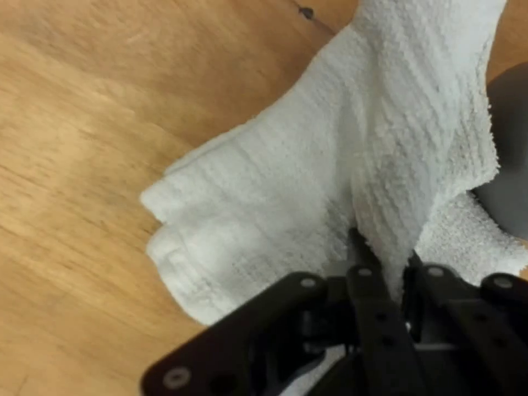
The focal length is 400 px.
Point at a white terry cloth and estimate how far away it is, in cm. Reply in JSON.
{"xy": [364, 153], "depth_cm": 15.0}
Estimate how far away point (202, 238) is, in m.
0.171
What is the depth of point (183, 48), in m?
0.168
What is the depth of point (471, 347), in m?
0.088
